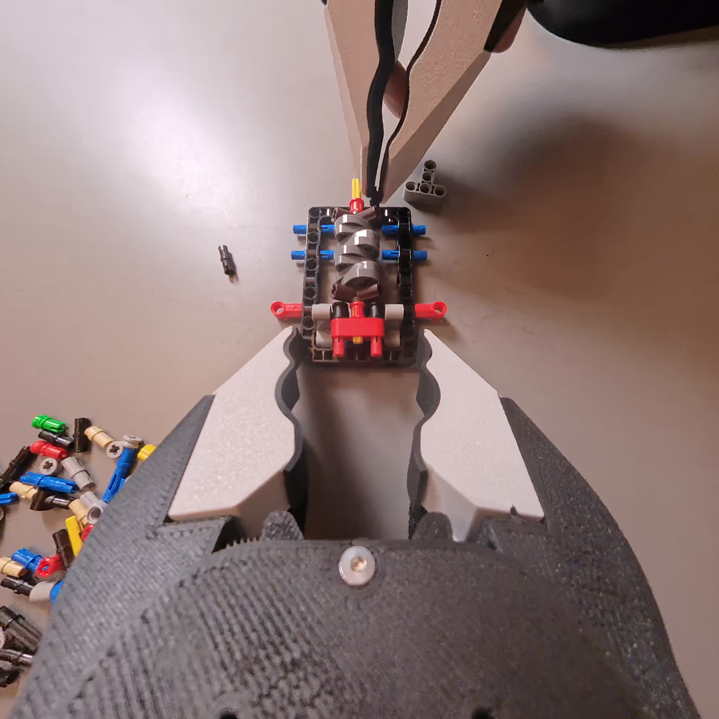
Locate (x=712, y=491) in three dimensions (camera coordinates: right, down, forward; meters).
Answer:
(0.162, 0.060, 0.138)

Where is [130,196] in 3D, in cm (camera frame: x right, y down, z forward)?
(-13.4, -9.5, 17.6)

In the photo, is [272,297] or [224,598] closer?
[224,598]

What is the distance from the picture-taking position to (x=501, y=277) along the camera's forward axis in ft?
0.538

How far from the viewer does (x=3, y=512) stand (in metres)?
0.137

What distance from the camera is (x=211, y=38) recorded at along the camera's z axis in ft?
0.673

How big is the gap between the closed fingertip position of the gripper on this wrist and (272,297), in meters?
0.051

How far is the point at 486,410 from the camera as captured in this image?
8.7cm

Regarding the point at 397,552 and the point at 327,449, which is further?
the point at 327,449

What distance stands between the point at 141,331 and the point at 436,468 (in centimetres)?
16.3

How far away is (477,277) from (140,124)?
227 millimetres

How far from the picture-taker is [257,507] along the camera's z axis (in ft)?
0.212

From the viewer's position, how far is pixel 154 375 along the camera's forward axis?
15.2 centimetres

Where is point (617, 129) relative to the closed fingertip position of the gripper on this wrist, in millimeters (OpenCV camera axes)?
(159, -127, 33)

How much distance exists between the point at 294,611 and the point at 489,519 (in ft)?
0.132

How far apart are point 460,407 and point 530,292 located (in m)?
0.108

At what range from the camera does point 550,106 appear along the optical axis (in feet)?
0.624

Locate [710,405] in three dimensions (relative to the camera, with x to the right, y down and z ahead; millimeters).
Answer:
(171, 22, 147)

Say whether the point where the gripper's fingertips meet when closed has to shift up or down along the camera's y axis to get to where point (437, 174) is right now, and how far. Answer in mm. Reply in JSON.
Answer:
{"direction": "up", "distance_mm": 96}

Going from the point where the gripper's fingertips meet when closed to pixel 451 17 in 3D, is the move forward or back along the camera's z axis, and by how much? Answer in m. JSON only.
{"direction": "back", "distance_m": 0.054}

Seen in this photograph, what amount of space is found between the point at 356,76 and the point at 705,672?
27.5cm

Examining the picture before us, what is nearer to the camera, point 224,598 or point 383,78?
point 224,598

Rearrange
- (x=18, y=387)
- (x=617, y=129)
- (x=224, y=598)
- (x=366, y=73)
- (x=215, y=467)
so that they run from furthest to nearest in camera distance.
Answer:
1. (x=617, y=129)
2. (x=18, y=387)
3. (x=366, y=73)
4. (x=215, y=467)
5. (x=224, y=598)

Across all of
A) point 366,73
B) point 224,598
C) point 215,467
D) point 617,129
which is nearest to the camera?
point 224,598

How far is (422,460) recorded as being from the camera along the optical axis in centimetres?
7.3

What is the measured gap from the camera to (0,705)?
0.396 ft

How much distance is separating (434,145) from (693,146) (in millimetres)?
156
